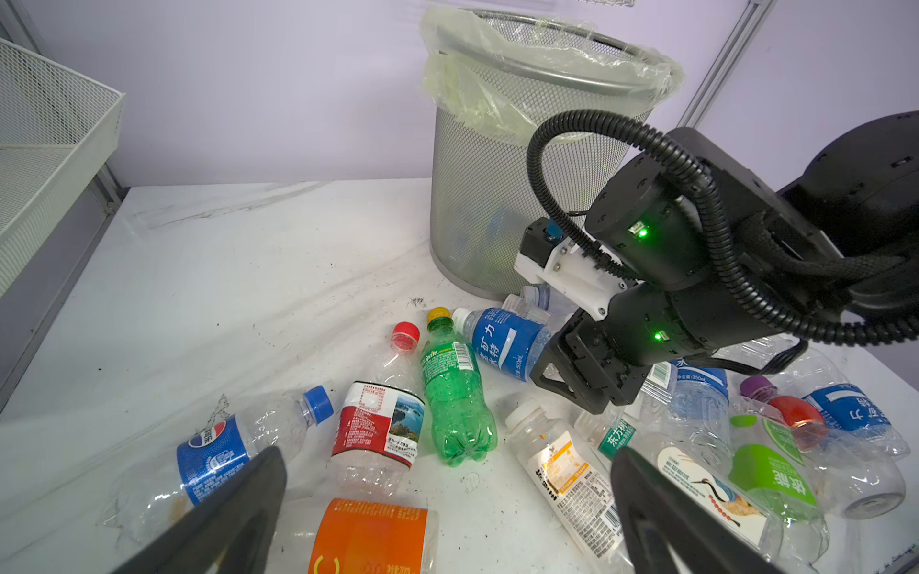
**Question:** Figure out the three-component gripper-frame offset to the bin seen at (x=497, y=199).
**Answer:** right: 56 mm, up: 2 mm, forward: 305 mm

**Question:** Tell me whether the orange-label bottle seen at (x=372, y=537) is above or below the gripper axis in the wrist view, and how far.
**Answer:** down: 169 mm

**Question:** The blue-label bottle seen at (x=501, y=342): left or right of the hand?
**Answer:** right

**Question:** I need the approach-axis distance from the fingertips to the orange-label bottle seen at (x=372, y=537).
**Answer:** 70 mm

**Question:** please estimate depth for the blue-label bottle seen at (x=501, y=342)
**Answer:** 358 mm

**Question:** Tell me the sideways offset of the orange-label bottle seen at (x=372, y=537) relative to the end effector.
**Answer:** left: 55 mm

